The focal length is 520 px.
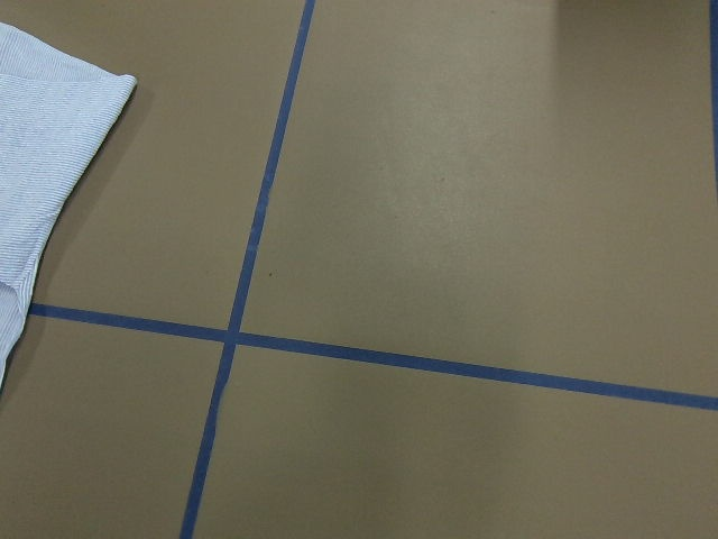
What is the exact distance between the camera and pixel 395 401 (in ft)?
1.327

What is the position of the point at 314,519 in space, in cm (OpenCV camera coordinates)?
(-3.3, 18.4, 38.0)

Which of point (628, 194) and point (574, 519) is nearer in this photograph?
point (574, 519)

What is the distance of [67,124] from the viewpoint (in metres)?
0.486

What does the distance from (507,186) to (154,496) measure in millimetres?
381

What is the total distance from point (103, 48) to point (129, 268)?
241 millimetres

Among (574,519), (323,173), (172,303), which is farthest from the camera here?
(323,173)

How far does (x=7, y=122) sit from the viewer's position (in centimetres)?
49.2

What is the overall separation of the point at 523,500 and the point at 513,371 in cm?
9.4

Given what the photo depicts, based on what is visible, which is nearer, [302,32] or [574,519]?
[574,519]

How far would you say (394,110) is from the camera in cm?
48.7

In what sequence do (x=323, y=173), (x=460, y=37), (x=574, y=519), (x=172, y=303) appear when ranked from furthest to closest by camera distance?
1. (x=460, y=37)
2. (x=323, y=173)
3. (x=172, y=303)
4. (x=574, y=519)

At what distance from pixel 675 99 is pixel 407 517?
440 millimetres

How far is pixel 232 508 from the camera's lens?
383 mm

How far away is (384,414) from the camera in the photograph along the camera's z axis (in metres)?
0.402

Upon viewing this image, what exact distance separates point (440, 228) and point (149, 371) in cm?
26.7

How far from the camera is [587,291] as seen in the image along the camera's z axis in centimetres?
42.8

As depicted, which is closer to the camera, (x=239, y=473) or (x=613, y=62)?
(x=239, y=473)

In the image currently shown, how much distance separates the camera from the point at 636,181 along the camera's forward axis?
1.502 feet

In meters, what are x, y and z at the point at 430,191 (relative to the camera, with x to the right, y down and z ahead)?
(0.062, -0.068, 0.460)

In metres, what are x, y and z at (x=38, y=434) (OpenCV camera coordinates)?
(-0.251, 0.130, 0.403)

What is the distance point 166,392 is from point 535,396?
290 mm

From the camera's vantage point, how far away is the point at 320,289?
43.5cm
